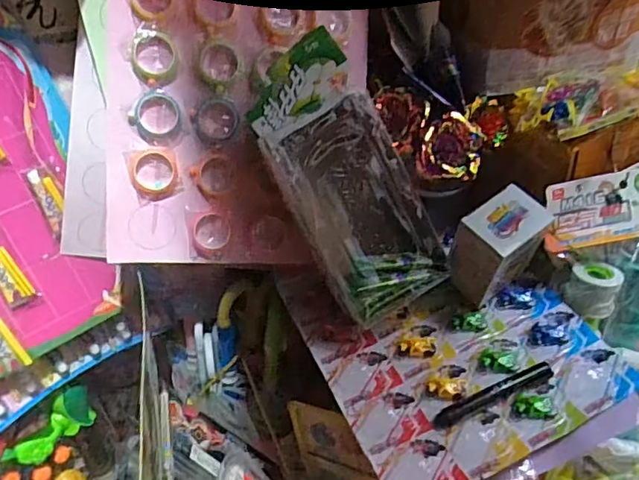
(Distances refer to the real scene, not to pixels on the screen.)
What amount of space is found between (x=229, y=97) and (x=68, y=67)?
0.598ft

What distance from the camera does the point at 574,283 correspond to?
0.630 meters

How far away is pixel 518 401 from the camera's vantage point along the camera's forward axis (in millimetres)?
560

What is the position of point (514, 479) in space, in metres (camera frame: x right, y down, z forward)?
(0.191, 0.235, 0.544)

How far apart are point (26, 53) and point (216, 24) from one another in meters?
0.204

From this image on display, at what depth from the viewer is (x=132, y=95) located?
588 mm

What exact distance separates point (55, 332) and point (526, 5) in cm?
64.9

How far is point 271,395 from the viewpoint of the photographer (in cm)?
76.2

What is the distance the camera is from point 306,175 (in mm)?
559

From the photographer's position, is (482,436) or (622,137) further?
(622,137)

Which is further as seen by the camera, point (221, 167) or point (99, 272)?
point (99, 272)

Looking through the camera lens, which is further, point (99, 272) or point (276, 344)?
point (276, 344)

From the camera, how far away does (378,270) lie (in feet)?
1.982

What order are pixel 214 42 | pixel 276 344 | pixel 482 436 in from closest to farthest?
pixel 482 436, pixel 214 42, pixel 276 344

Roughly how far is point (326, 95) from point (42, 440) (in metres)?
0.580

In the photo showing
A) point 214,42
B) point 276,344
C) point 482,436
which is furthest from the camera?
point 276,344

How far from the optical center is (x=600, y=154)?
61.7 centimetres

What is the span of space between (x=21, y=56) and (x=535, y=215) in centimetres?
56.6

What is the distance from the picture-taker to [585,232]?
0.612 metres

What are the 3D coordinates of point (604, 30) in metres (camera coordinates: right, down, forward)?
(0.316, -0.233, 0.616)

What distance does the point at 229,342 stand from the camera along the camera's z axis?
755 mm

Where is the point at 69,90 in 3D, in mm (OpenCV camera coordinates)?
(-279, -167, 620)

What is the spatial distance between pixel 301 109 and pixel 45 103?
0.947ft
